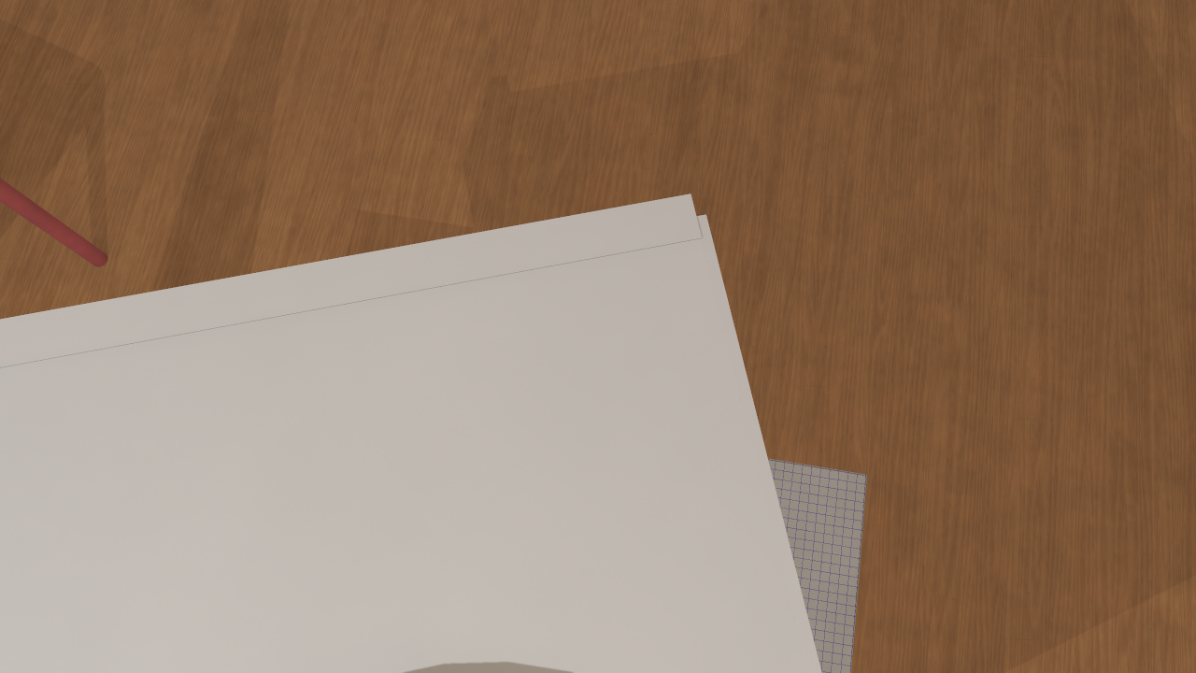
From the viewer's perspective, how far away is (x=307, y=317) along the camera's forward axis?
29.7cm

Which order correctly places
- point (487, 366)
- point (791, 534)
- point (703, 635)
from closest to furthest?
point (703, 635), point (487, 366), point (791, 534)

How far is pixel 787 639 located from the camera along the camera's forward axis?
269 millimetres

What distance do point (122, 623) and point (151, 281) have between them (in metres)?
1.491

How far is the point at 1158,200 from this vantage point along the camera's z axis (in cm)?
165.0

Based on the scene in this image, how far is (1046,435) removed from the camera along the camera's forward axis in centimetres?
152.7

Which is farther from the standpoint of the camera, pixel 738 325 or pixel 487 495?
pixel 738 325

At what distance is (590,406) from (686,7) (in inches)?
64.02

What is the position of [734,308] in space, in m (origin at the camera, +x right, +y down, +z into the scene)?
(0.240, -0.048, 1.589)

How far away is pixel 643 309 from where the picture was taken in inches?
11.73

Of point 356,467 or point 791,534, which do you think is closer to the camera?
point 356,467

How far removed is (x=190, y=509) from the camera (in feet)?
0.916

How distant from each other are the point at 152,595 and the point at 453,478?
0.095 metres

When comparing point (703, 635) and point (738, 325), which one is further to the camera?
point (738, 325)

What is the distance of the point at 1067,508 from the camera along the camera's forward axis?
1492 mm

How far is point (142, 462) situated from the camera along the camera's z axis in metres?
0.283

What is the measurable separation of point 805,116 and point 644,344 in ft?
4.954

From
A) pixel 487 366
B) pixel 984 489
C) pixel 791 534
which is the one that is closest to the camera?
pixel 487 366

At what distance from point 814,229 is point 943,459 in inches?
17.90

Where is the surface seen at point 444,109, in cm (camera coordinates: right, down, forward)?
(-28.8, -42.4, 170.0)

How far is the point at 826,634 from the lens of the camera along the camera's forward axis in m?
0.778

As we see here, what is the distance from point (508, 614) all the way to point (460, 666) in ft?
0.066

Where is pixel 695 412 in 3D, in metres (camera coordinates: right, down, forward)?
(0.031, 0.024, 0.288)
